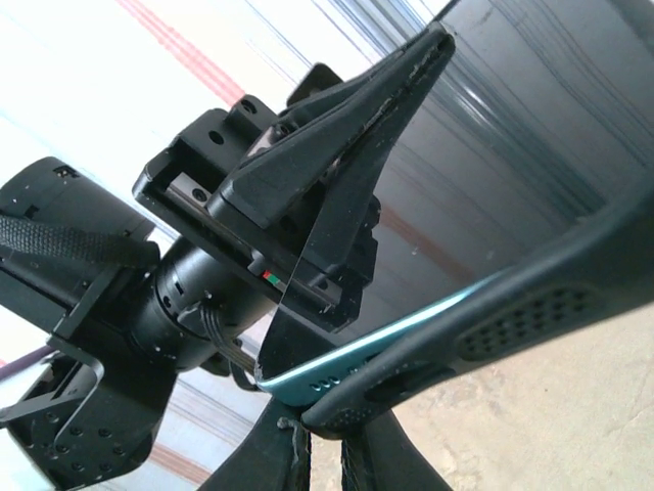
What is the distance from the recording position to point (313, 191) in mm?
149

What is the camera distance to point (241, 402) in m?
0.68

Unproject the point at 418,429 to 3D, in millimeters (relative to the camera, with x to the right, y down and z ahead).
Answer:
(106, 209, 450)

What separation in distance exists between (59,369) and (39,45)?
1.699 feet

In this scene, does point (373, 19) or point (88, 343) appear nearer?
point (88, 343)

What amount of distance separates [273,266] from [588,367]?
0.34m

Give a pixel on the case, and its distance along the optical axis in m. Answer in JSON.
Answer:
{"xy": [511, 317], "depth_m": 0.048}

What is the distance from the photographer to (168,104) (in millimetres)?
584

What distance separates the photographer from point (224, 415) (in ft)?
2.21

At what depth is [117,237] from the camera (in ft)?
0.59

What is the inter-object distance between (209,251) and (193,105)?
516 mm

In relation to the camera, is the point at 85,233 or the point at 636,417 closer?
the point at 85,233

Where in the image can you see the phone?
(491, 153)

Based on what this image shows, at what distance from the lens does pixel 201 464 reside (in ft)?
2.21

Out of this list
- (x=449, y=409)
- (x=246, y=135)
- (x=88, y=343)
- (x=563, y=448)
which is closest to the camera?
(x=246, y=135)

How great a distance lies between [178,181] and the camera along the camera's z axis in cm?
14.2

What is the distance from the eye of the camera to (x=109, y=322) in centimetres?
20.0

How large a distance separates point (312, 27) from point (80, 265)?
56.8cm

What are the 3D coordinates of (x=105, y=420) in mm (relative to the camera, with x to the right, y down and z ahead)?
(-108, 88, 197)
